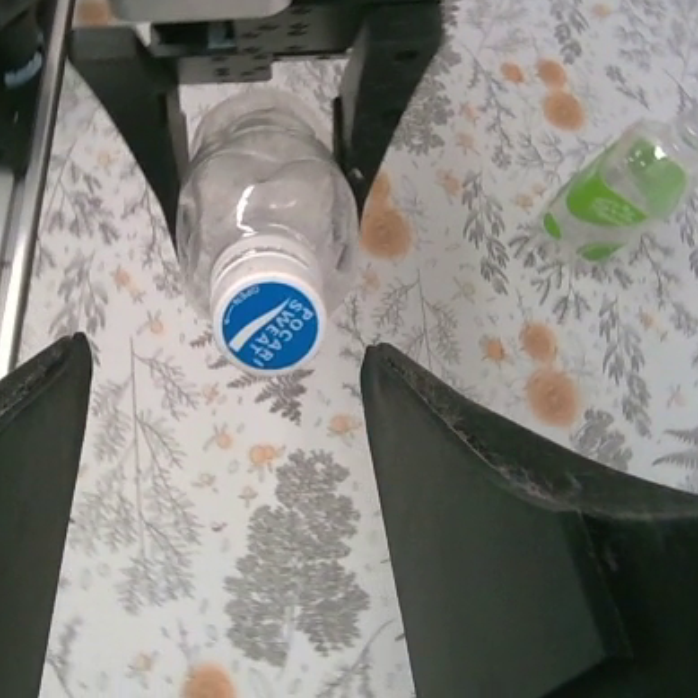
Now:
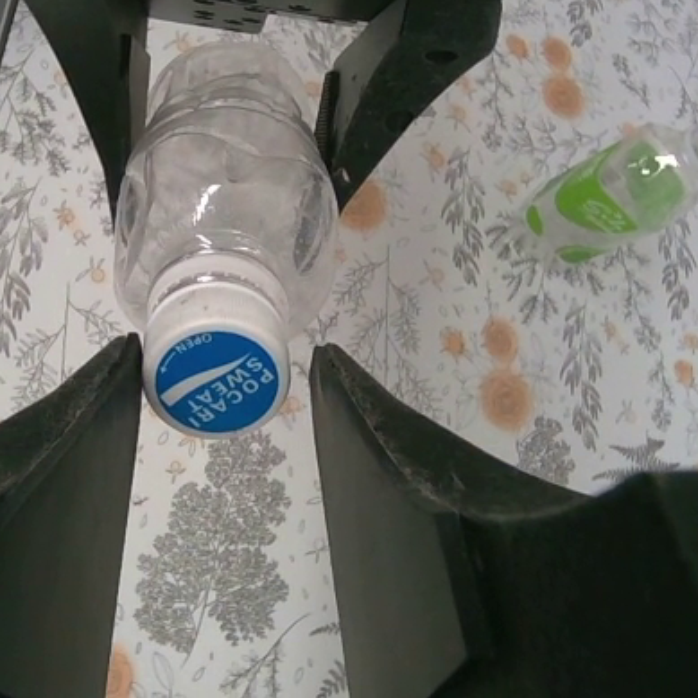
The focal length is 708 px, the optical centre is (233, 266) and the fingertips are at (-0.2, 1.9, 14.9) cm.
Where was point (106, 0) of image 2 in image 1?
[143, 70]
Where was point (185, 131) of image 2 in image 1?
[220, 154]
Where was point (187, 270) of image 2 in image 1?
[235, 250]
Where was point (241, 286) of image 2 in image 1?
[278, 253]
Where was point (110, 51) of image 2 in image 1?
[151, 108]
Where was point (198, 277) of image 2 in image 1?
[244, 253]
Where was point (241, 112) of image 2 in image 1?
[262, 134]
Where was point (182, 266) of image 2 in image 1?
[231, 248]
